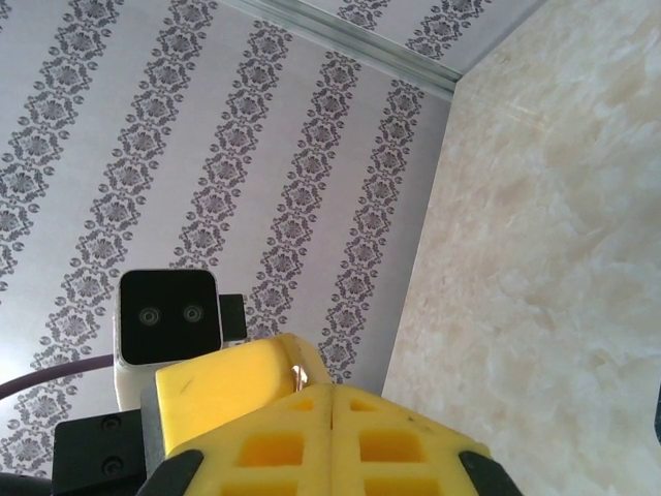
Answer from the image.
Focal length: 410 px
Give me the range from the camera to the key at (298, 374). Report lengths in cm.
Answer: 9.6
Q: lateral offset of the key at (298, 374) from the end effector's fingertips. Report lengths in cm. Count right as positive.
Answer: -0.8
